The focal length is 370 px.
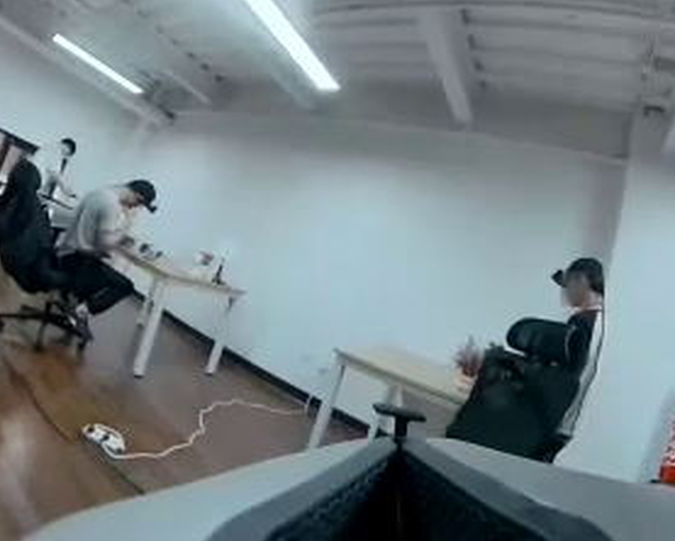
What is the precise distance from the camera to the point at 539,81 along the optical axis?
2185mm

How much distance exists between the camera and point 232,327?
346.9 cm

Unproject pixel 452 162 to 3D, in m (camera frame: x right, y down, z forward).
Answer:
(0.882, -0.852, 2.705)

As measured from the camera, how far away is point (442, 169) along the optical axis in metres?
2.737

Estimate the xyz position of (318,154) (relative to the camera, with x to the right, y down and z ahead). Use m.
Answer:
(-0.197, -1.068, 3.338)

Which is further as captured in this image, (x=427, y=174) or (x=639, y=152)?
(x=427, y=174)

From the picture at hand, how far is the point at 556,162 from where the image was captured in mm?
2308

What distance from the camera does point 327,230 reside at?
10.303ft

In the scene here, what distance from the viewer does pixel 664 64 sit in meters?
1.451

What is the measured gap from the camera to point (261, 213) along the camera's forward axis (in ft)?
11.574

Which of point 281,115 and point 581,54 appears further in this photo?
point 281,115

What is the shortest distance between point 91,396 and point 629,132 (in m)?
3.799

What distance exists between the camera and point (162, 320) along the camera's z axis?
3.811m

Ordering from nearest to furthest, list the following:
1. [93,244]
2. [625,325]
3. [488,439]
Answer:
[488,439] → [625,325] → [93,244]

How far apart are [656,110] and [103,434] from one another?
12.320 feet

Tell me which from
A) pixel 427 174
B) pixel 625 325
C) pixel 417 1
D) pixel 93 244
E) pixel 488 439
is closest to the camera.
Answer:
pixel 488 439

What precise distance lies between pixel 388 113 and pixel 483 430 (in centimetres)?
261.4

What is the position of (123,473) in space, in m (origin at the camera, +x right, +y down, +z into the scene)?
(-0.913, 0.846, 1.385)

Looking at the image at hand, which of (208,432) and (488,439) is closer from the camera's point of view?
(488,439)

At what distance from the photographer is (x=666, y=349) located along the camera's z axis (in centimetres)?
169.8

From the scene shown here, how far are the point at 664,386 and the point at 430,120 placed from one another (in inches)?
101.69

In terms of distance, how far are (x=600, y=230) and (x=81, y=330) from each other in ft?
11.775

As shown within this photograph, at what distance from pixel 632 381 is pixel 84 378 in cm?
325.2
